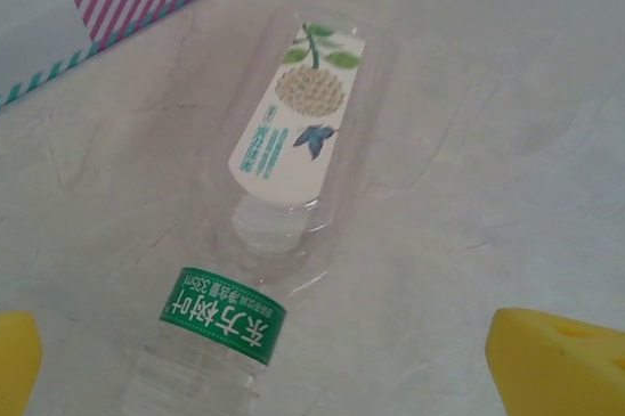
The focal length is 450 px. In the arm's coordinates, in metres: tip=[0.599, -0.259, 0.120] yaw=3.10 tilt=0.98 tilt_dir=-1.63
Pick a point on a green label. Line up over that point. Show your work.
Green label: at (211, 306)
Spot straight below the gripper: (257, 362)
Error right in the image ≈ -0.015 m
Error up in the image ≈ 0.015 m
Image right, in the arm's axes = (cos(yaw), sin(yaw)) = (cos(3.10), sin(3.10)) = (-0.999, 0.042)
Image up, in the arm's axes = (-sin(yaw), cos(yaw)) = (-0.042, -0.999)
Move = error right · image right + error up · image up = -0.015 · (-0.999, 0.042) + 0.015 · (-0.042, -0.999) = (0.014, -0.016) m
New position = tip + move = (0.599, -0.259) + (0.014, -0.016) = (0.613, -0.275) m
Distance to move = √(0.014² + (-0.016)²) = 0.021 m
Lined up to begin with (within 0.02 m)? 0.021 ≥ 0.02, so no
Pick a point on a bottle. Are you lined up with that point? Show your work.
Bottle: at (274, 193)
Spot straight below the gripper: (257, 362)
Error right in the image ≈ 0.005 m
Error up in the image ≈ 0.048 m
Image right, in the arm's axes = (cos(yaw), sin(yaw)) = (cos(3.10), sin(3.10)) = (-0.999, 0.042)
Image up, in the arm's axes = (-sin(yaw), cos(yaw)) = (-0.042, -0.999)
Move = error right · image right + error up · image up = 0.005 · (-0.999, 0.042) + 0.048 · (-0.042, -0.999) = (-0.007, -0.048) m
New position = tip + move = (0.599, -0.259) + (-0.007, -0.048) = (0.592, -0.307) m
Distance to move = √((-0.007)² + (-0.048)²) = 0.049 m
Lined up (within 0.02 m)? 0.049 ≥ 0.02, so no
